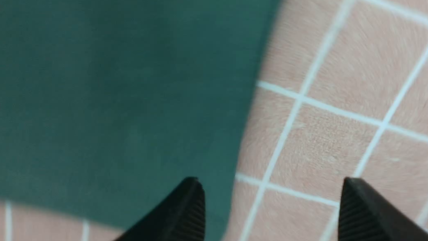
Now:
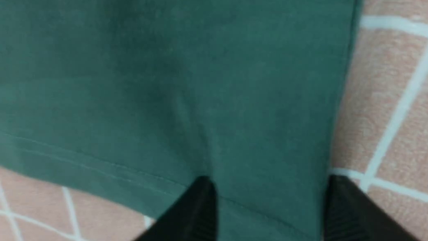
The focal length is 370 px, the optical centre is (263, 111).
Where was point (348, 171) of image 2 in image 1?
[252, 179]
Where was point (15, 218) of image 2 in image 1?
out of view
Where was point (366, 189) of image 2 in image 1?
[263, 190]
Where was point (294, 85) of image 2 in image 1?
[221, 123]
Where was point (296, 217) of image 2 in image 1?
[216, 214]
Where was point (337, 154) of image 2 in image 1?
[245, 167]
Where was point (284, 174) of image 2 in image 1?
[210, 182]
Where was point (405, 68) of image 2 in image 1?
[284, 115]
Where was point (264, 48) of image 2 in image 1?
[204, 99]
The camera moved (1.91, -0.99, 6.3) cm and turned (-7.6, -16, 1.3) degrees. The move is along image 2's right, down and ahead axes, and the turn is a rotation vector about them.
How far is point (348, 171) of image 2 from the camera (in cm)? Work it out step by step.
In image 1: (252, 179)
Lens distortion: small
Without the rotation = (252, 179) rotated by (7.6, 16, -1.3) degrees = (358, 129)
Parallax in y = 129 - 171 = -42 px
Pixels from centre = 129 - 111 = 18 px
Depth = (focal length * move down - pixels from centre * move ahead) / parallax = (370 * (-0.99) - 18 * 6.3) / (-42) = (-366.3 - 113.4) / (-42) = -479.7 / (-42) = 11.4 cm
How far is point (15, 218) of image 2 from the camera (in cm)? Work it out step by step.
In image 1: out of view, so can't triangulate
Estimated depth ~ 18.3 cm
